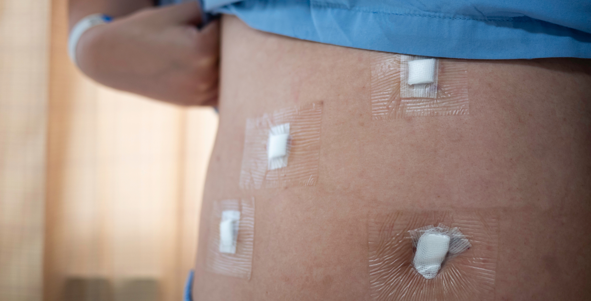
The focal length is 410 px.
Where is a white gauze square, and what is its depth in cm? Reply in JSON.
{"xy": [431, 253], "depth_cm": 26.3}
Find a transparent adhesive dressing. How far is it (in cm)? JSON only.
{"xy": [282, 148], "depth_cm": 30.4}
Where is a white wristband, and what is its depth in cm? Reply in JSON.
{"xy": [83, 29], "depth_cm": 41.9}
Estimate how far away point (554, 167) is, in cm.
25.9
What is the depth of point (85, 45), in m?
0.399
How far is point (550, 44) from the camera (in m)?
0.266
